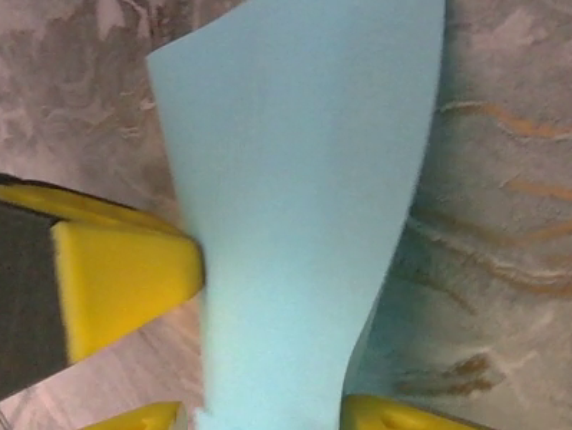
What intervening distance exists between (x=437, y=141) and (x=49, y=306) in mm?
97

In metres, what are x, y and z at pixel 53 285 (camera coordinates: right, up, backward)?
(-0.055, -0.017, -0.130)

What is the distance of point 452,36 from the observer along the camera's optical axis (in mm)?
82

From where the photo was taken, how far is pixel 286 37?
0.11 meters

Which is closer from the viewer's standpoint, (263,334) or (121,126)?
(263,334)

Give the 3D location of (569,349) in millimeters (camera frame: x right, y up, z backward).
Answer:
(38, -18, -77)

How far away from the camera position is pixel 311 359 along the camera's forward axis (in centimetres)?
12.3

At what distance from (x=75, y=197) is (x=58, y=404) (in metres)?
0.24

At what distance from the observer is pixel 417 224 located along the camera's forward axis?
9.3cm

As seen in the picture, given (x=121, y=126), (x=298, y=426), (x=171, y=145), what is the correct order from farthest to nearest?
(x=121, y=126) → (x=171, y=145) → (x=298, y=426)

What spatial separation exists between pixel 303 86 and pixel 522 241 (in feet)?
0.17

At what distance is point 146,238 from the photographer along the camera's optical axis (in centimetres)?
14.1

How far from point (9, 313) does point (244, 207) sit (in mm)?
63

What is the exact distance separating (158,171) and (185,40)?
0.144 feet

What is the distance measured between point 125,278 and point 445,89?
0.09 metres

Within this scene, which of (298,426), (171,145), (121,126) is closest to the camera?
(298,426)

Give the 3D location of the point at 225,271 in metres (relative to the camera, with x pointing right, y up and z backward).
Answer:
(-0.016, -0.015, -0.144)

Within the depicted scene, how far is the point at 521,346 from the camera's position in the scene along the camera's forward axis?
8.3 cm

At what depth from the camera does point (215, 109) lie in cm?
13.4

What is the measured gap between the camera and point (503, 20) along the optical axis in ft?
0.25

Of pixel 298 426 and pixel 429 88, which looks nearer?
pixel 429 88

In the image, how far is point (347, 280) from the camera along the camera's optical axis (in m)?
0.11
